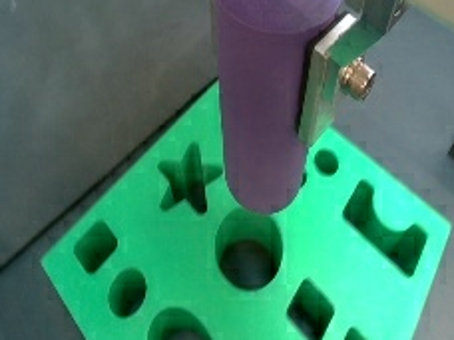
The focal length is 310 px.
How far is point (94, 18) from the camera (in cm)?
30.0
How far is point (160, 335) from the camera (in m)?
0.23
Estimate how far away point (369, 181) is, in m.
0.27
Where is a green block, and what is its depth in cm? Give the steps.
Location: (339, 303)
Opposite edges: (89, 210), (412, 330)
Size in the image = sqrt((412 - 89)^2 + (330 - 210)^2) = 345 px
Real size ≈ 24.7 cm
Depth = focal length * real size / size in the image = 310 * 24.7 / 345 = 22.2 cm
